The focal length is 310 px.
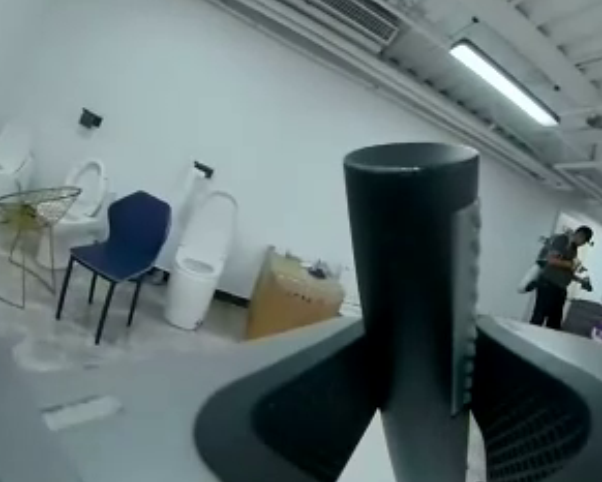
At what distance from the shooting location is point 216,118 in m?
2.884

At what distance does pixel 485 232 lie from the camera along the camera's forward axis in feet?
11.462

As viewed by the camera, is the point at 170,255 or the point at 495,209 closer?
the point at 170,255

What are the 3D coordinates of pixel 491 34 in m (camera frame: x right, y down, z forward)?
(1.345, -1.571, 1.715)

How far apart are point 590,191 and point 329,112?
364.2 centimetres

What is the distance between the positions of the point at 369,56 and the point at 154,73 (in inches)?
78.07

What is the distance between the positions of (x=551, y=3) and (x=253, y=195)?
290.1 cm

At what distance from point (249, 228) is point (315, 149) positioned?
97.6 centimetres

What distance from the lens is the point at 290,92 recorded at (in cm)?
290.3

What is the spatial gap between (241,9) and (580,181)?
14.387ft

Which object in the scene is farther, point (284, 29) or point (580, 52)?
point (284, 29)

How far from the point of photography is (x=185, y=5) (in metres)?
2.603

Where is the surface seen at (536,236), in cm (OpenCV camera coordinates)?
(329.3, 8.7, 364.6)

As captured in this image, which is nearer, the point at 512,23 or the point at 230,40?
the point at 512,23

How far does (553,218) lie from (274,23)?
456.4 centimetres

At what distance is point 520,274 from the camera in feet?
12.182

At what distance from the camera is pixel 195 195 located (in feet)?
9.795

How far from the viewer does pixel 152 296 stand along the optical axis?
2.756 meters

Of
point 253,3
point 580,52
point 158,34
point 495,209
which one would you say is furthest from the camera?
point 495,209

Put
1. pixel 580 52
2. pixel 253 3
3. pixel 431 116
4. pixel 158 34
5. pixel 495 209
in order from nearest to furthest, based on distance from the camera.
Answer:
1. pixel 580 52
2. pixel 253 3
3. pixel 158 34
4. pixel 431 116
5. pixel 495 209

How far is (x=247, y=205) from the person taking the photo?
121.32 inches

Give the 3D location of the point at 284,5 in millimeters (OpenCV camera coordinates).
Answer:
(-282, -1892, 2236)

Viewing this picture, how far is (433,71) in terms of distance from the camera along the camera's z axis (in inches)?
106.84
